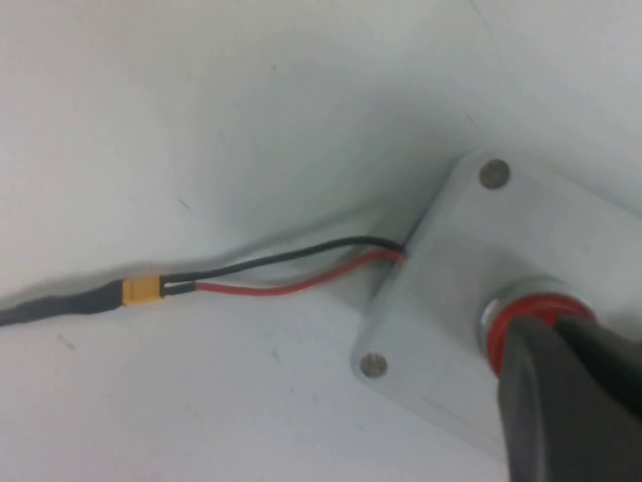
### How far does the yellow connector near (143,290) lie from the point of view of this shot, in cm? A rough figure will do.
24 cm.

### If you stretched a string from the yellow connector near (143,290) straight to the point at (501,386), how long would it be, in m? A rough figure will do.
0.16 m.

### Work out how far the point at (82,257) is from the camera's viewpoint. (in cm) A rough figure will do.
24 cm.

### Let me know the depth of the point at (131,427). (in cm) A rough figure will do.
25 cm.

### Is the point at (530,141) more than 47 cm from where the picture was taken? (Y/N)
N.

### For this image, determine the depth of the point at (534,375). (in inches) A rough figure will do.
3 in.

